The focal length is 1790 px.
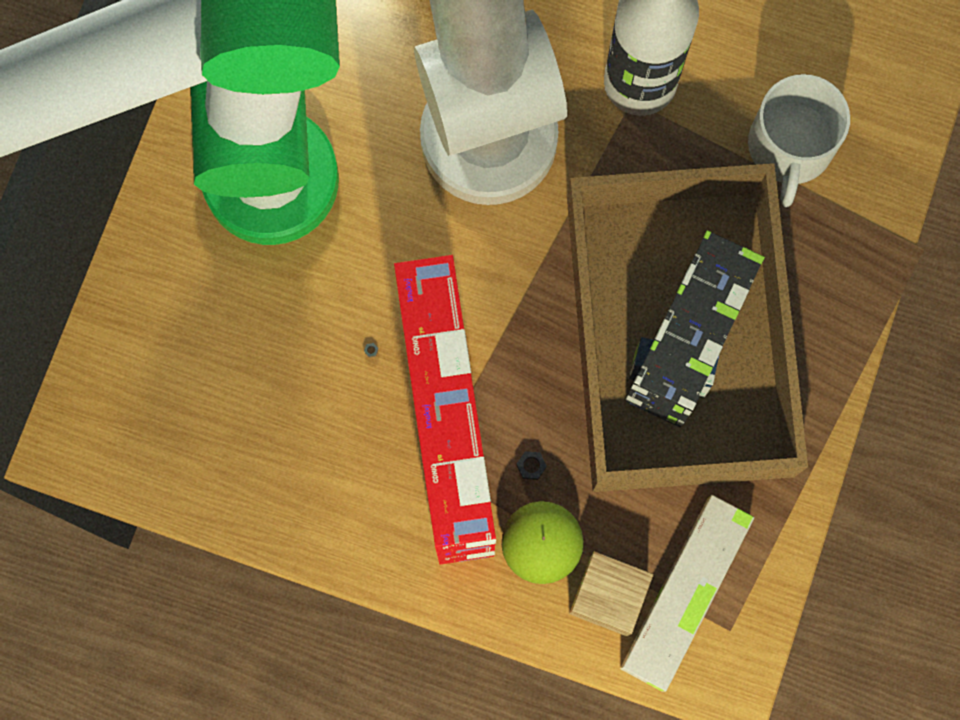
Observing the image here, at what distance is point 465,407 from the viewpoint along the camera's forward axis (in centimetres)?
158.9

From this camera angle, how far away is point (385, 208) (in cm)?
182.2

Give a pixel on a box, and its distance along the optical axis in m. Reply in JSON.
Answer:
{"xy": [695, 329], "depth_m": 1.684}

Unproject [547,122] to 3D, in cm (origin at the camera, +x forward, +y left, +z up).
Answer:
(166.4, -6.3, 22.1)

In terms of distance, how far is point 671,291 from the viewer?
1.801m

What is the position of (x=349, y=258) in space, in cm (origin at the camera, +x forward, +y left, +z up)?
(181.2, 13.2, 10.3)

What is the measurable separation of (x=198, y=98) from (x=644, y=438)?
54.4 centimetres

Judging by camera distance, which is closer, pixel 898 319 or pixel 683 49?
pixel 683 49

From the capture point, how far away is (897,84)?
184.9 cm

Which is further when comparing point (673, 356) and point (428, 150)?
point (428, 150)

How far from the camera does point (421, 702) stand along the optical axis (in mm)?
2377

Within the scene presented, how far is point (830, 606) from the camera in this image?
94.59 inches

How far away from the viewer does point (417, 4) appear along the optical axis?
1.865 meters

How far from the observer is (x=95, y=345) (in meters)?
1.794

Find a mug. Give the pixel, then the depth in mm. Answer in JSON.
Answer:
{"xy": [799, 130], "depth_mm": 1833}

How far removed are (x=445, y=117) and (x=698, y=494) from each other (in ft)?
1.486

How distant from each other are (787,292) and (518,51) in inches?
14.24

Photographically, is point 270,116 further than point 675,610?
No

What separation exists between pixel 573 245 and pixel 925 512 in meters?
0.887
